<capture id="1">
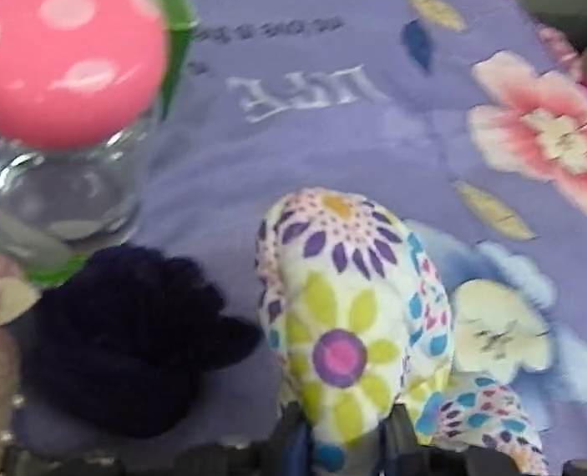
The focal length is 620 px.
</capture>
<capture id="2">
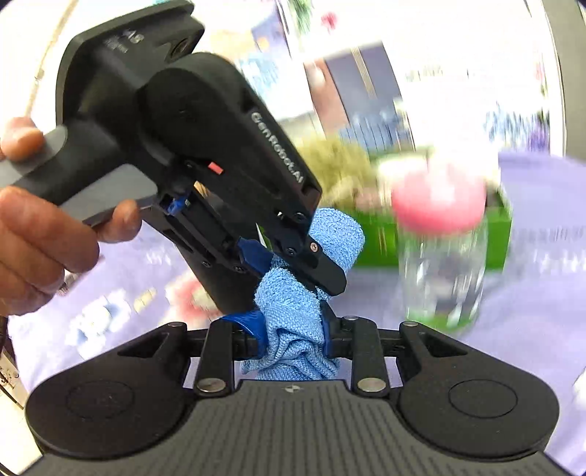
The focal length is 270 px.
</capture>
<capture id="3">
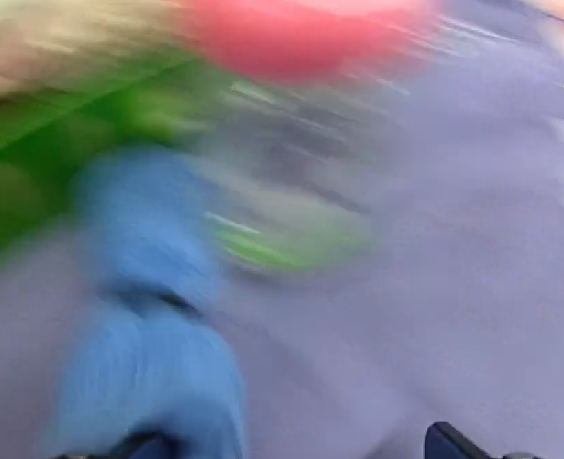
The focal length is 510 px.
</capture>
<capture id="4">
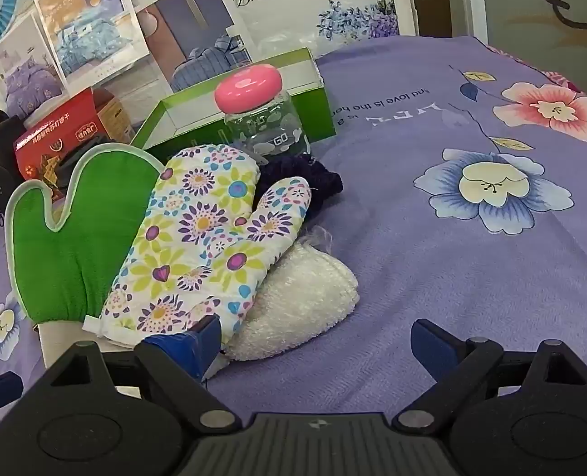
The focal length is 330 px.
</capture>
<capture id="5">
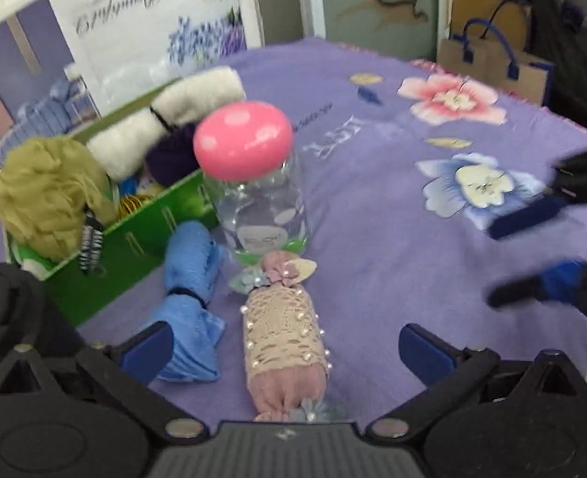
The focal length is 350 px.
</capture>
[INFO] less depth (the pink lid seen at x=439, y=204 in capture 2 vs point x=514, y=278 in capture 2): the pink lid seen at x=439, y=204 in capture 2
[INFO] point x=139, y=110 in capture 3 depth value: 188 mm
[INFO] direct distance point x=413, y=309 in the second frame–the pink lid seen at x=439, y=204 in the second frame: 88 mm
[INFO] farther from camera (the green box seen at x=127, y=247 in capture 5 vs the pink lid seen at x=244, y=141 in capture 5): the green box
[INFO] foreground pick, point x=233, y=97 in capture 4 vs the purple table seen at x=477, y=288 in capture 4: the purple table seen at x=477, y=288 in capture 4
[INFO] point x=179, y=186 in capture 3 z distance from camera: 180 mm
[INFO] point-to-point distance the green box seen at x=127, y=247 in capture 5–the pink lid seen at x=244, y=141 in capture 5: 138 mm
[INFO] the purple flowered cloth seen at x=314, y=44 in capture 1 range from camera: 385 mm
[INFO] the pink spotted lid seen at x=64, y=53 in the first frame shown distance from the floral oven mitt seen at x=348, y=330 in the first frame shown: 107 mm
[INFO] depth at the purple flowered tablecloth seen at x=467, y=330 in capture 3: 179 mm
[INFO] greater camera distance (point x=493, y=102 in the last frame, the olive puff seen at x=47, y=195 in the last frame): point x=493, y=102 in the last frame
